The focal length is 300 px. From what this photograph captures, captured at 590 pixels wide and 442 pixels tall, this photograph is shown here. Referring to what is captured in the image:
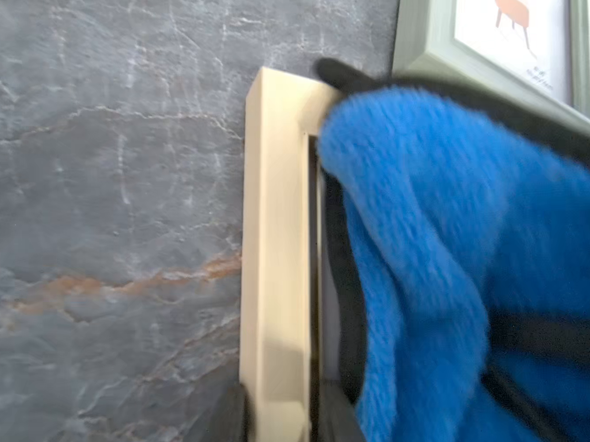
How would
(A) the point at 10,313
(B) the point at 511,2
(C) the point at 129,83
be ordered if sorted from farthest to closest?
(B) the point at 511,2 > (C) the point at 129,83 > (A) the point at 10,313

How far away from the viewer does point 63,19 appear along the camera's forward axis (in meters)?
0.091

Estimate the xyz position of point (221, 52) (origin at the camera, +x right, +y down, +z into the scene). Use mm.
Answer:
(-28, -60, 112)

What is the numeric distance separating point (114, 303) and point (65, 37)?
0.267 ft

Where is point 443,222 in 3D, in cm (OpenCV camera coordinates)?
(3.9, 0.0, 8.2)

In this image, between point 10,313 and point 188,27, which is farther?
point 188,27

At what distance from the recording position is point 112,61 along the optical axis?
96 millimetres

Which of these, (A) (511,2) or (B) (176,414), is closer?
(B) (176,414)

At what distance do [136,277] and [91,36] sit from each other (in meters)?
0.076

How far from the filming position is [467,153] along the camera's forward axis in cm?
8.3

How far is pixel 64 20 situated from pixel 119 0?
19 millimetres

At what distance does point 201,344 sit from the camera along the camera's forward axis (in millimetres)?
95

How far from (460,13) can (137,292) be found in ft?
0.626

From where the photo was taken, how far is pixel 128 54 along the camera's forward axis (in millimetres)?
98

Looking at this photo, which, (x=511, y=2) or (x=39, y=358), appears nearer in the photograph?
(x=39, y=358)

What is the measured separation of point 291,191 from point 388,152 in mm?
28

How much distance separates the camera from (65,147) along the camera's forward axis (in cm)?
8.7

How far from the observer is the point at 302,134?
95 mm

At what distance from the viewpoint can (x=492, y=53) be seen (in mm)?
167

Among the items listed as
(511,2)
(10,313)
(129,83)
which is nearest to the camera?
(10,313)

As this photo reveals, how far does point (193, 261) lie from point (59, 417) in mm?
54

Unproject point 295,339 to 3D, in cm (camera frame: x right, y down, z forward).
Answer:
(0.0, 3.1, 8.2)

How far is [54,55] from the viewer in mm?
89
